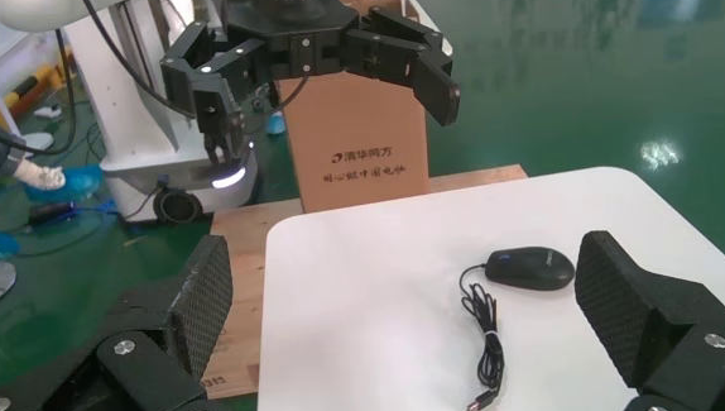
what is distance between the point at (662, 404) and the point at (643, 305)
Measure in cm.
Approximately 3.8 centimeters
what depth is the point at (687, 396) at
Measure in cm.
Approximately 8.2 centimeters
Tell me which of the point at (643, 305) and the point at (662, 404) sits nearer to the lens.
The point at (662, 404)
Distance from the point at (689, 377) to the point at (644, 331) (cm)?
Approximately 2.8 centimeters
